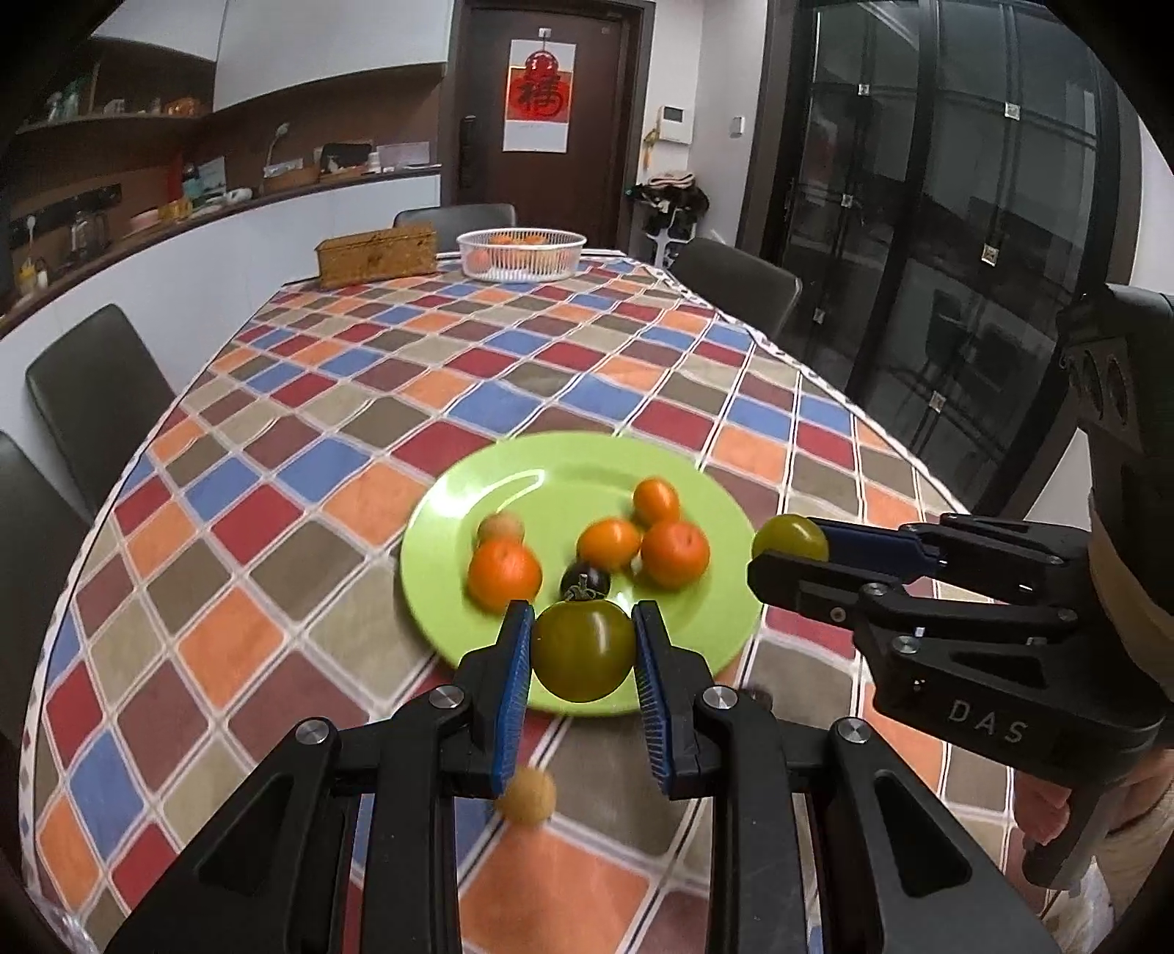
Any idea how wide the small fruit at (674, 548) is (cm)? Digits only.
4.0
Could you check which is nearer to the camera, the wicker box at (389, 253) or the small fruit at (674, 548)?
small fruit
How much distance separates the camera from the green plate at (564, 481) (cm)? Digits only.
32.8
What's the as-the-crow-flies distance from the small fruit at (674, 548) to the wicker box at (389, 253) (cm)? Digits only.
85.3
